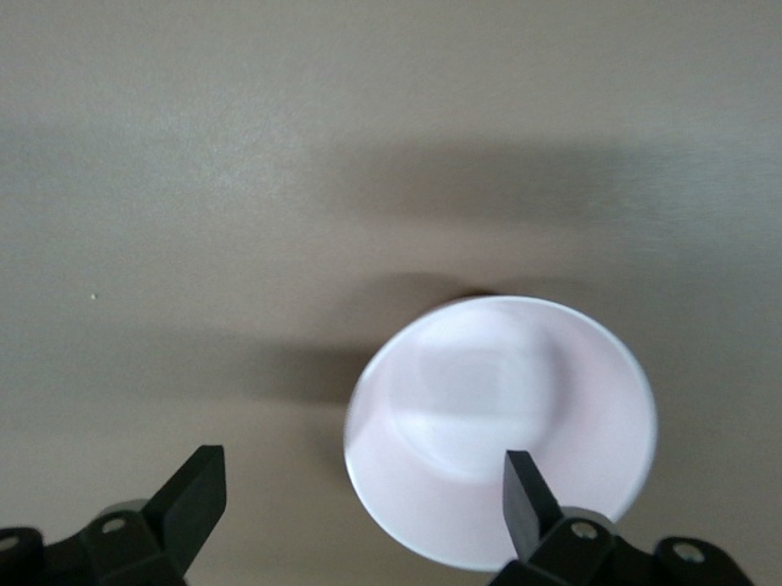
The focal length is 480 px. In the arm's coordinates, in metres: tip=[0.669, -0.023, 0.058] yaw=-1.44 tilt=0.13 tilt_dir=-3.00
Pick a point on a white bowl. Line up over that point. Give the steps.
White bowl: pixel (486, 377)
Going straight down, the gripper lands at: (370, 427)
Offset right in the picture ≈ 0.051 m
Offset up in the picture ≈ 0.014 m
Picture right, in the arm's axes = (cos(yaw), sin(yaw)) = (cos(-1.44), sin(-1.44)) = (0.130, -0.991)
Picture up, in the arm's axes = (-sin(yaw), cos(yaw)) = (0.991, 0.130)
Move = offset right × picture right + offset up × picture up = 0.051 × (0.130, -0.991) + 0.014 × (0.991, 0.130) = (0.021, -0.049) m
Target = tip + move = (0.669, -0.023) + (0.021, -0.049) = (0.690, -0.072) m
Length of the move = √(0.021² + (-0.049)²) = 0.053 m
Already lined up (within 0.02 m)? 0.053 ≥ 0.02, so no
